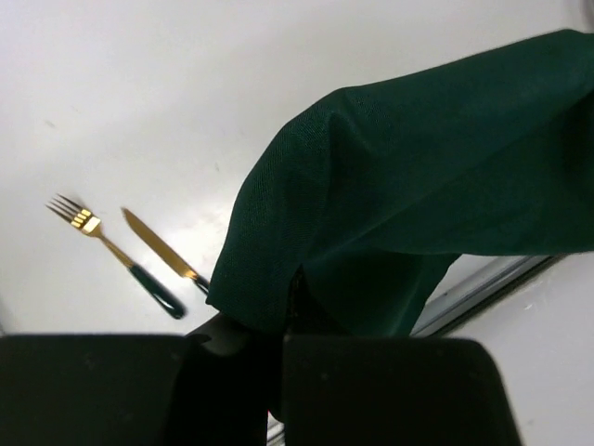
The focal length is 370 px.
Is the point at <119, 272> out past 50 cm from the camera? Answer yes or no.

No.

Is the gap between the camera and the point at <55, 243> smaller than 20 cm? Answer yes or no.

No.

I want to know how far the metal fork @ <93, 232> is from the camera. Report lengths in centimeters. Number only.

41.4

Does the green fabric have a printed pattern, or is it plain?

Plain, with soft folds

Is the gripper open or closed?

The gripper looks closed, with its two dark fingers close together.

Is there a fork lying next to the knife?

Yes, a fork is lying beside the knife.

